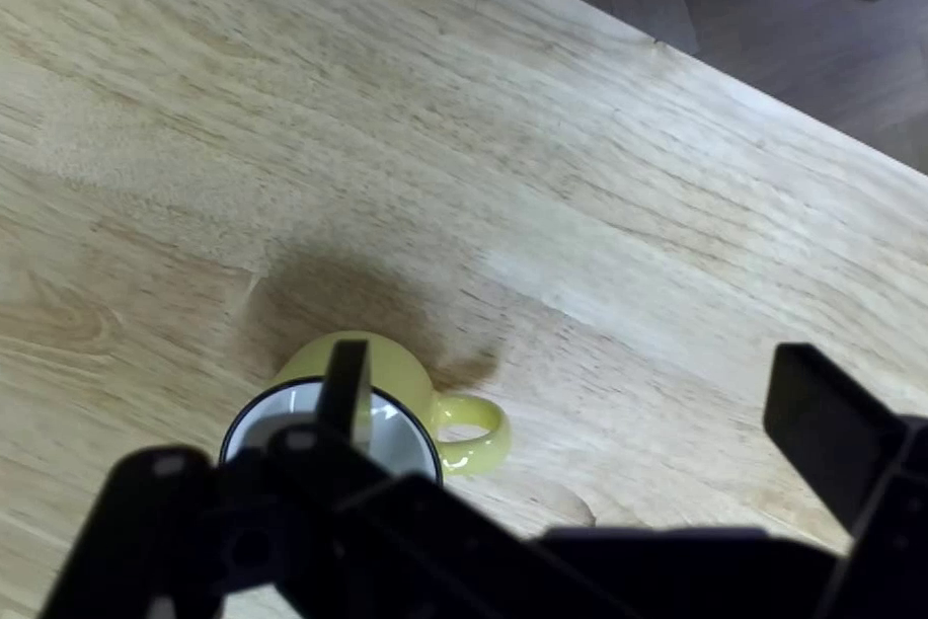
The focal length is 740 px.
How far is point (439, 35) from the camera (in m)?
0.354
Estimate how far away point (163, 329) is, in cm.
39.5
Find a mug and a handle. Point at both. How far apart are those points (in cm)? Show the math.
Mug: at (410, 410), depth ~ 31.7 cm
Handle: at (473, 456), depth ~ 34.7 cm
Difference in the image plane ~ 3.9 cm
Depth difference = 34.7 - 31.7 = 3.0 cm
Total distance = sqrt(difference in the image plane**2 + depth difference**2) = sqrt(3.9**2 + 3.0**2) = 4.9 cm
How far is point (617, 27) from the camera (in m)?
0.349
